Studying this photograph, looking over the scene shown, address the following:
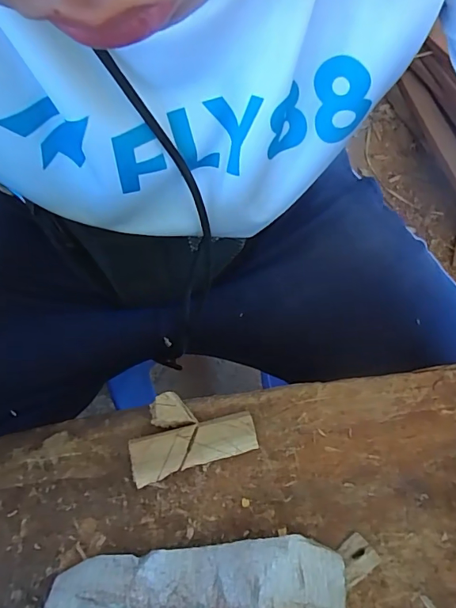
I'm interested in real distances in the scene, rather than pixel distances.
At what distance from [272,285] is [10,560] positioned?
316 millimetres

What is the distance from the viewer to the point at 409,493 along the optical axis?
208 mm

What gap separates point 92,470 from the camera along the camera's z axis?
22.2 centimetres

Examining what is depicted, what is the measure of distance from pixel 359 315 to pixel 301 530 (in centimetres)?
26.7

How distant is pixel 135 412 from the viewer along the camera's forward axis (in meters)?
0.24

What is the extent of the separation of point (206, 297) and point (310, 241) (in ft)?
0.40

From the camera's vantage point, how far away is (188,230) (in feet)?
1.06

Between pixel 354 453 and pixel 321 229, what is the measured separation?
0.28 meters

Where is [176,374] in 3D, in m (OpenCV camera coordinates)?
(-0.116, 0.159, 1.019)

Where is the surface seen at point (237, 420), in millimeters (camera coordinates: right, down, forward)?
(4, 57, 221)

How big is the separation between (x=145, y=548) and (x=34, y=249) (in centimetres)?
34.0

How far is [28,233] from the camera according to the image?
458 mm

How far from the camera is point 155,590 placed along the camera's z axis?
18.4 cm

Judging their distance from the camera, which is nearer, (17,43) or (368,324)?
(17,43)

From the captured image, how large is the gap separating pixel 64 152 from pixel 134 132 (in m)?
0.05

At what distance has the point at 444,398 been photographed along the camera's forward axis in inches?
9.08

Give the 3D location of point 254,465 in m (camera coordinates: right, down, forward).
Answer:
(0.013, 0.079, 0.219)

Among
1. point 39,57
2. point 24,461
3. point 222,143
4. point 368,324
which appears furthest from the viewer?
point 368,324

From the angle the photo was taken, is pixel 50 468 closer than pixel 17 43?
No

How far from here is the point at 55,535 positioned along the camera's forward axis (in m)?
0.21

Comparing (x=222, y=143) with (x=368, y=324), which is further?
(x=368, y=324)

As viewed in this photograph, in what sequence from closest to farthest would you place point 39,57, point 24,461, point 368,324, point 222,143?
1. point 39,57
2. point 24,461
3. point 222,143
4. point 368,324

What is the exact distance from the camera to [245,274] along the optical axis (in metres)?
0.45
